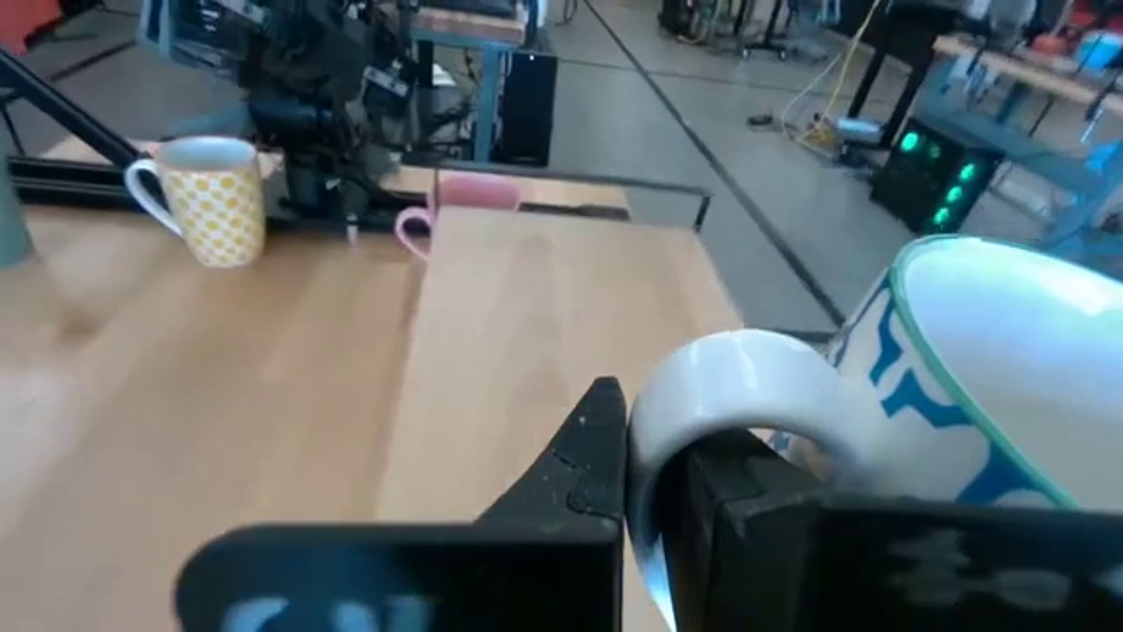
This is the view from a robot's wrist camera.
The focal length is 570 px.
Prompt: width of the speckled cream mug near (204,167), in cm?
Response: Best guess: 11.6 centimeters.

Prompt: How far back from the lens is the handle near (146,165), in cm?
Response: Roughly 53.5 centimeters from the viewpoint.

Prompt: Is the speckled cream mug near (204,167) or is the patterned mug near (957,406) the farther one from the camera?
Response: The speckled cream mug sits farther back.

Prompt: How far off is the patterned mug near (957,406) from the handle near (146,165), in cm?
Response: It's about 65.6 centimeters.

